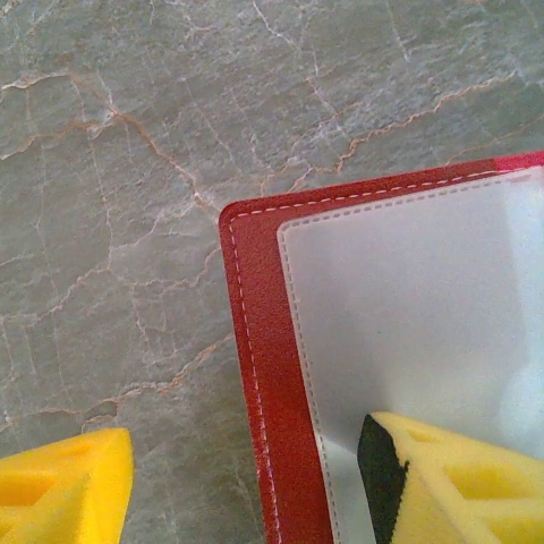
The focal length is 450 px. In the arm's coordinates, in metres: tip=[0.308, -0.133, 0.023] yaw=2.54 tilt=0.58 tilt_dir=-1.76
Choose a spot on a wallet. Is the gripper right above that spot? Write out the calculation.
Wallet: pixel (258, 340)
Spot straight below the gripper: (254, 430)
Offset right in the picture ~ 0.002 m
Offset up in the picture ~ 0.021 m
Picture right, in the arm's axes = (cos(yaw), sin(yaw)) = (cos(2.54), sin(2.54)) = (-0.824, 0.566)
Picture up, in the arm's axes = (-sin(yaw), cos(yaw)) = (-0.566, -0.824)
Move = offset right * picture right + offset up * picture up = 0.002 * (-0.824, 0.566) + 0.021 * (-0.566, -0.824) = (-0.014, -0.016) m
New position = tip + move = (0.308, -0.133) + (-0.014, -0.016) = (0.294, -0.149) m
Length of the move = sqrt((-0.014)**2 + (-0.016)**2) = 0.021 m
Lined up (within 0.02 m)? 0.021 >= 0.02, so no
